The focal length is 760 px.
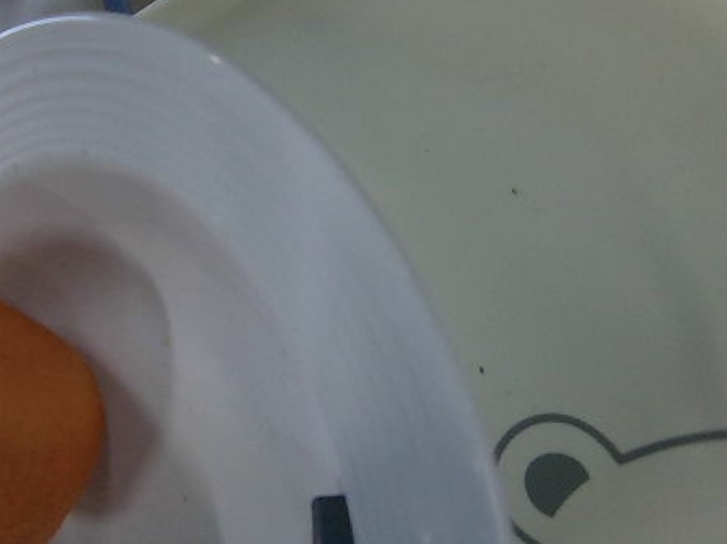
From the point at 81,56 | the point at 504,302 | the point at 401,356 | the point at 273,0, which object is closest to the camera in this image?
the point at 401,356

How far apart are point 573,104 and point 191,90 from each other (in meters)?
0.103

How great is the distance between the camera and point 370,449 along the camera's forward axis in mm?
125

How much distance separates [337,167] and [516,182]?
0.293 ft

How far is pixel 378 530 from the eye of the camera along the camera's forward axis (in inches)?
4.82

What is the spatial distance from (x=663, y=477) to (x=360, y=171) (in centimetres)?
11.2

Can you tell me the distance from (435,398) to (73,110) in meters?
0.096

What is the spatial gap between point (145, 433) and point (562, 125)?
131mm

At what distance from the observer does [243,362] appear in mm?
166

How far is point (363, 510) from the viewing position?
0.409ft

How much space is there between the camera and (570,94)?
196 millimetres

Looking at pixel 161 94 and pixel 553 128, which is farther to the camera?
pixel 553 128

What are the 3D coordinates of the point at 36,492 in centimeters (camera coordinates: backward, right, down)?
(-17.4, -7.6, 5.2)

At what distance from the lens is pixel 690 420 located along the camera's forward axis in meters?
0.185

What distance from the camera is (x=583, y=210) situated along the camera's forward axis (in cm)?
19.5

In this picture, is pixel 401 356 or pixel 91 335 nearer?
pixel 401 356

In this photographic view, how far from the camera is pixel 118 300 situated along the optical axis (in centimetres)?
18.5

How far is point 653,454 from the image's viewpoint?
18.8 centimetres

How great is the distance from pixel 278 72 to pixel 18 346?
0.113 metres

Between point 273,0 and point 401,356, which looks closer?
point 401,356

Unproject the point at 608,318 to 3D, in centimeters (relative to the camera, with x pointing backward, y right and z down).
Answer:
(-19.3, 6.0, 1.1)

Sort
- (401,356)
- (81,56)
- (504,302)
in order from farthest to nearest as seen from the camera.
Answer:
(504,302), (81,56), (401,356)

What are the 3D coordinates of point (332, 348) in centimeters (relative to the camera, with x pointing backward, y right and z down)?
(-12.8, -0.5, 1.3)
